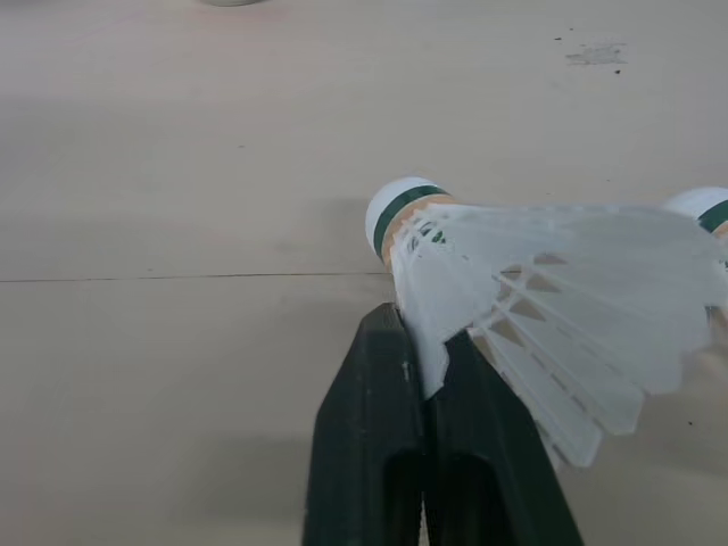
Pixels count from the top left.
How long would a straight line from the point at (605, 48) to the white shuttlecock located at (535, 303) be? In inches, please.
around 7.4 inches
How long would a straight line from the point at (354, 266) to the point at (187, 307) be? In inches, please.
around 1.9 inches
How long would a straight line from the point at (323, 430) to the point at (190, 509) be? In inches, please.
around 1.8 inches
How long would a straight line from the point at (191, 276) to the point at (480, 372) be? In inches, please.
around 3.7 inches
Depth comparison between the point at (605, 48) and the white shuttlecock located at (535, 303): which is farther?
the point at (605, 48)
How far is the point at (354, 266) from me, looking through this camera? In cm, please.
around 13.1 centimetres
